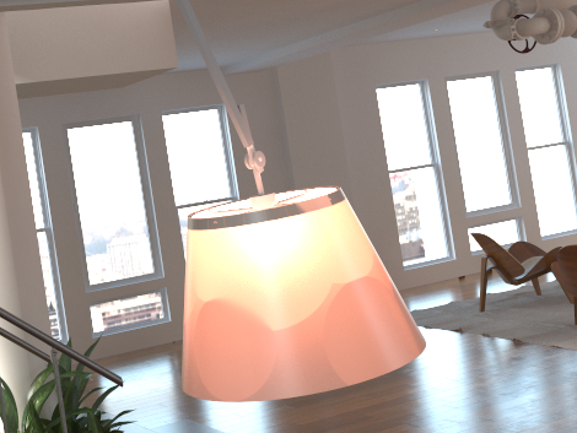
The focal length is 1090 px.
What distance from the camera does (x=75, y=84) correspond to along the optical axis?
19.8 feet

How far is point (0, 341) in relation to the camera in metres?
4.69

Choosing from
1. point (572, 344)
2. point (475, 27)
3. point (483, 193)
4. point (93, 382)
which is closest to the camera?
point (572, 344)

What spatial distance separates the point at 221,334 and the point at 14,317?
6.90ft

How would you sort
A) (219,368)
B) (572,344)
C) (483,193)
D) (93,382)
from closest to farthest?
1. (219,368)
2. (572,344)
3. (93,382)
4. (483,193)

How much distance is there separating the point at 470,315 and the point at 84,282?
3691mm

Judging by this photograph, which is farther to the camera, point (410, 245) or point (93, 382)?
point (410, 245)

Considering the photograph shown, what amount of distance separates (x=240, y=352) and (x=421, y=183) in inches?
450

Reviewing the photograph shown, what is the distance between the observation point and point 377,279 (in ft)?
4.92

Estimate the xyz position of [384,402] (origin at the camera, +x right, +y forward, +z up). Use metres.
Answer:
(0.62, 7.26, -1.21)

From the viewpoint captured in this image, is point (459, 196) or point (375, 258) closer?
point (375, 258)

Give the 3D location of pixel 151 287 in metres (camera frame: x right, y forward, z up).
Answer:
(-1.38, 10.97, -0.71)

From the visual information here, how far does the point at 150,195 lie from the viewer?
1103 cm

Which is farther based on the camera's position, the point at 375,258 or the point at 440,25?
the point at 440,25

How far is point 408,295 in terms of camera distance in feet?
39.3

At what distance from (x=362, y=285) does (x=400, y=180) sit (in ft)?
36.7

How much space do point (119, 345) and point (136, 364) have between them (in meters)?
0.83

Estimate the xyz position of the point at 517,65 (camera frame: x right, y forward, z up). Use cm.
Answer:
(279, 1340, 185)

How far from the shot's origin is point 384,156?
12.4 m

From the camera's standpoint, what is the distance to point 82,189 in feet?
35.1

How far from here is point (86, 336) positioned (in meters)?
10.6

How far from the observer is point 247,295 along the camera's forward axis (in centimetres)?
144

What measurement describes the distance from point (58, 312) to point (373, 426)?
4.74 metres
